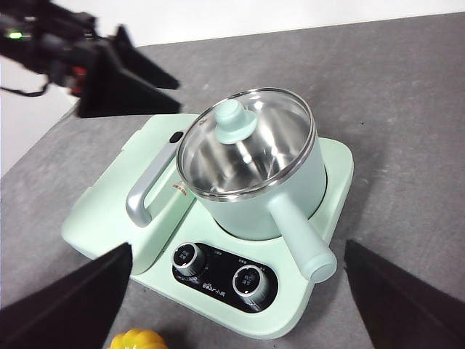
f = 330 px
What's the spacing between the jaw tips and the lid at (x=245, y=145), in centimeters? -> 21.4 cm.
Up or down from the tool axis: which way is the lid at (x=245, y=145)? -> Down.
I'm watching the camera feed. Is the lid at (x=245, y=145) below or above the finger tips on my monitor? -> Above.
